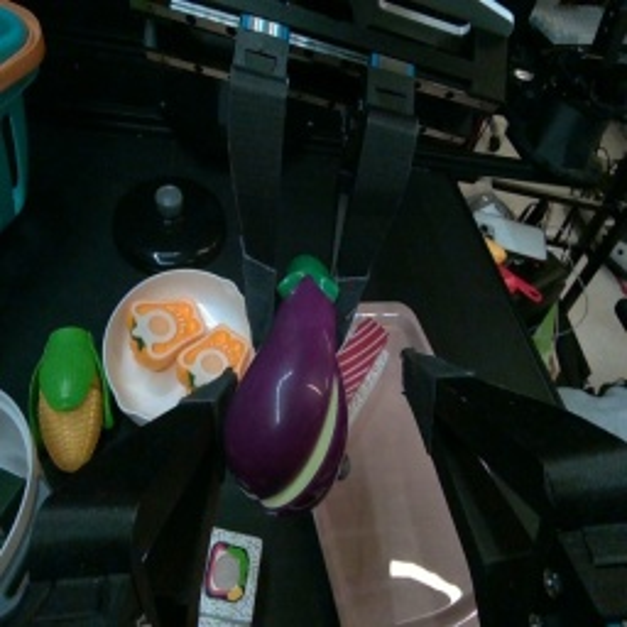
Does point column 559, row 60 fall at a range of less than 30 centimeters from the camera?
No.
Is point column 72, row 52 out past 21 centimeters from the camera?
Yes.
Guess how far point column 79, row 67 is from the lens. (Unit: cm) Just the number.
50.9
